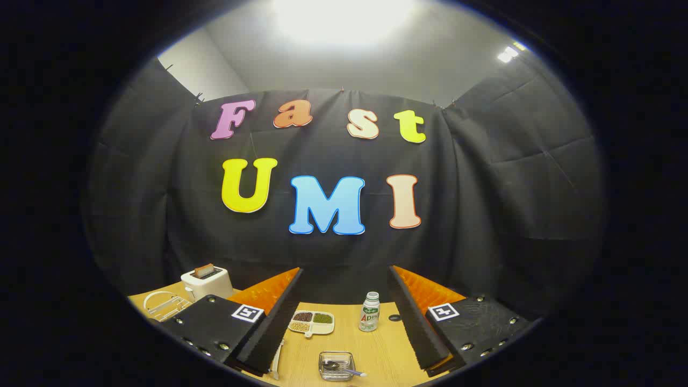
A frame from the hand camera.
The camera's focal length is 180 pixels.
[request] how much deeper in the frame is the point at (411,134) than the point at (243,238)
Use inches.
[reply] 5.8 inches.
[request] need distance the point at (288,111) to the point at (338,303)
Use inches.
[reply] 44.1 inches.
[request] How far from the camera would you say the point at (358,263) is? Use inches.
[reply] 29.1 inches.
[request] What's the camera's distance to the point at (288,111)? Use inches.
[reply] 29.8 inches.
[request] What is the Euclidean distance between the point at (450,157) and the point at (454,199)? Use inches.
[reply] 10.4 inches.
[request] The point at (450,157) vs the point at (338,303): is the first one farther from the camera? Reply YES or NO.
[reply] YES.
